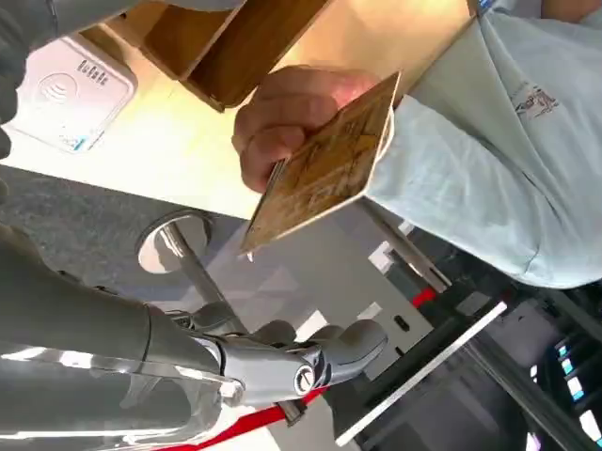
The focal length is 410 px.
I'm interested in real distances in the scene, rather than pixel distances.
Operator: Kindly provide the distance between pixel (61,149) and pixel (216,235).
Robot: 1.58 m
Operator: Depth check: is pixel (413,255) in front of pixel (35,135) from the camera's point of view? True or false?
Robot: False
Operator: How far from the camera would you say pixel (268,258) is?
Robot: 2.32 m
